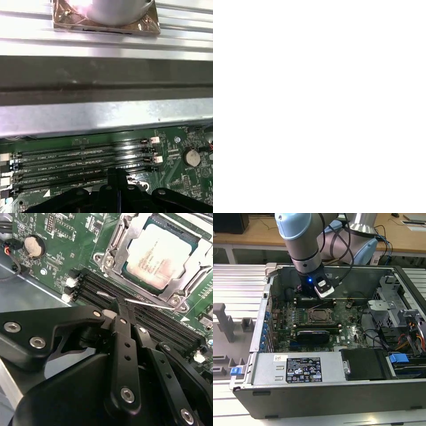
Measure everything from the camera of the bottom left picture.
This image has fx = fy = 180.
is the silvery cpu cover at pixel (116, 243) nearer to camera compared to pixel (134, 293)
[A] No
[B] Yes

B

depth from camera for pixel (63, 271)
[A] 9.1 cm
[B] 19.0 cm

B

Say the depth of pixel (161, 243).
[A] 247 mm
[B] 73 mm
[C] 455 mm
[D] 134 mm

D

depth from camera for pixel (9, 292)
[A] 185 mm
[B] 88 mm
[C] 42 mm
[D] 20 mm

A

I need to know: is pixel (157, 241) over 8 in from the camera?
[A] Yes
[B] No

B

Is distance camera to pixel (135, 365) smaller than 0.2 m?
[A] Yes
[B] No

A

